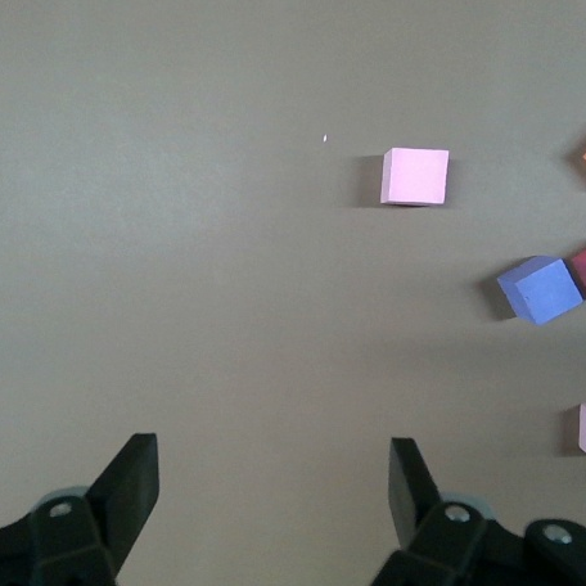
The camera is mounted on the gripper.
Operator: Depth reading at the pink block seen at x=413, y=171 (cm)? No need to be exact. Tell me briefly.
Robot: I'd say 55 cm.
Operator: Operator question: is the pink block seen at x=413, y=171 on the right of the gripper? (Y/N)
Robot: Y
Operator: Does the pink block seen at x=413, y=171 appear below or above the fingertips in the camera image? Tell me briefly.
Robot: The pink block seen at x=413, y=171 appears above the fingertips in the camera image.
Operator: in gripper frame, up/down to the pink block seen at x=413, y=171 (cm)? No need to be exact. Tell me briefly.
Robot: A correction of 15 cm up.
